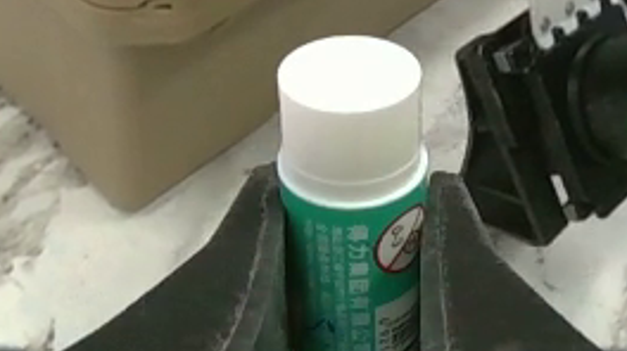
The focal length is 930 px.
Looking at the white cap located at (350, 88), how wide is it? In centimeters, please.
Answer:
1.7 cm
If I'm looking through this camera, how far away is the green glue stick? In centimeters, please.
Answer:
11.3 cm
